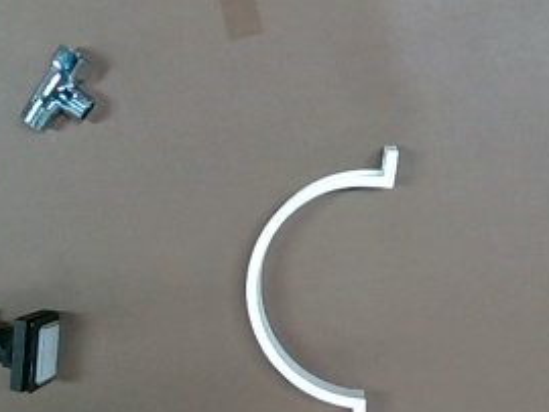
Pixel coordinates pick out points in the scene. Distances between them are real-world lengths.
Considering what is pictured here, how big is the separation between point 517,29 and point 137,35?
26.1 cm

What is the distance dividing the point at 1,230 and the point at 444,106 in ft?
1.049

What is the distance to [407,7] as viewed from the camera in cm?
53.2

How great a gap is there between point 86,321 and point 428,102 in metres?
0.284

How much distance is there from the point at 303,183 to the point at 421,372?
158mm

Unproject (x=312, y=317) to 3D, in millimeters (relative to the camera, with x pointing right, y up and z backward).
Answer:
(27, -79, -556)

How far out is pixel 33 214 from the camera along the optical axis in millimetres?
563

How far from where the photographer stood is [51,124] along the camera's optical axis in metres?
0.557

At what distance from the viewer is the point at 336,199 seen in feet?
1.796

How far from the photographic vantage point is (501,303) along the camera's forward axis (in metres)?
0.546

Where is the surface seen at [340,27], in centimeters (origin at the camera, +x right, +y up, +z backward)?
(4.6, 12.3, -53.7)

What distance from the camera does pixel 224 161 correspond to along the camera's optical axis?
1.806 ft

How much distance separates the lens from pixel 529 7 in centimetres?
52.7

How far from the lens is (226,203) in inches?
21.76

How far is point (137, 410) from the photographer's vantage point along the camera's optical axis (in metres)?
0.570

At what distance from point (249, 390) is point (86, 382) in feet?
0.378

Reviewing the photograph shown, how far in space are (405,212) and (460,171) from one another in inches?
1.87

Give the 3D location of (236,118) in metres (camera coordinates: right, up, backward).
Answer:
(-0.025, 0.060, -0.547)
